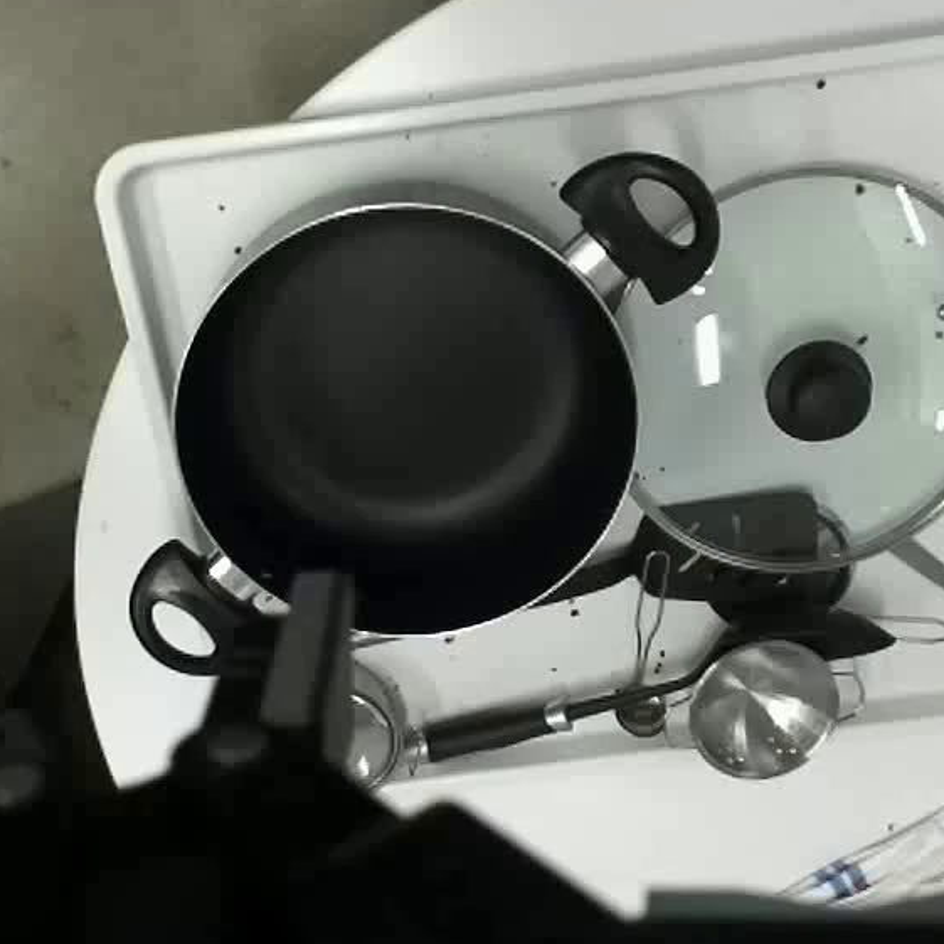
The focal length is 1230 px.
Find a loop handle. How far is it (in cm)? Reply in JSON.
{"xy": [638, 244], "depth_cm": 59.9}
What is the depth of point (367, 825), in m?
0.10
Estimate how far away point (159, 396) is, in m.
0.72
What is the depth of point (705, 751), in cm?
79.7
